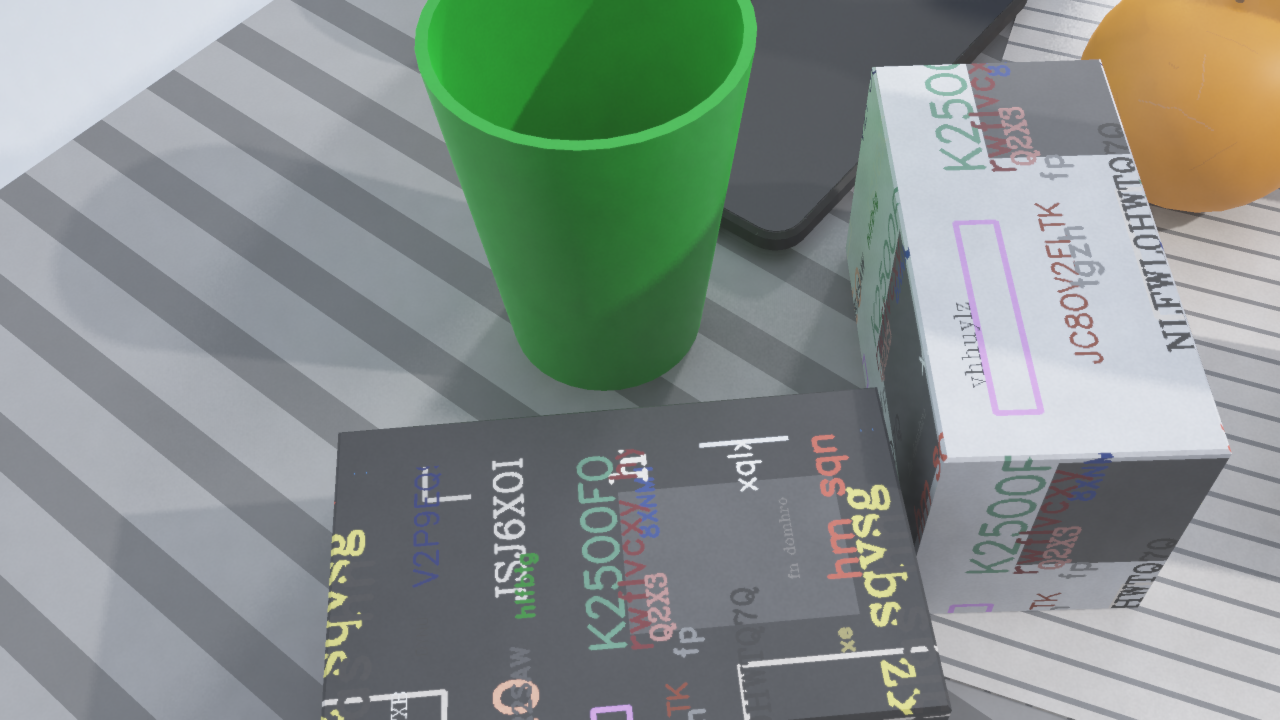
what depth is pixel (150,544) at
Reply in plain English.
The camera is 36.1 centimetres from pixel (150,544).
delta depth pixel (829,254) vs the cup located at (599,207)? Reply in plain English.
Depth difference is 10.5 centimetres.
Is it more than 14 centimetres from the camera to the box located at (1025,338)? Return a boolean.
true
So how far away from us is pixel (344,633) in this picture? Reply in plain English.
27.7 centimetres from the camera.
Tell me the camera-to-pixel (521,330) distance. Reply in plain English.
37.8 centimetres from the camera.
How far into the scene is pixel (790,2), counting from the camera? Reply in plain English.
47.2 centimetres.
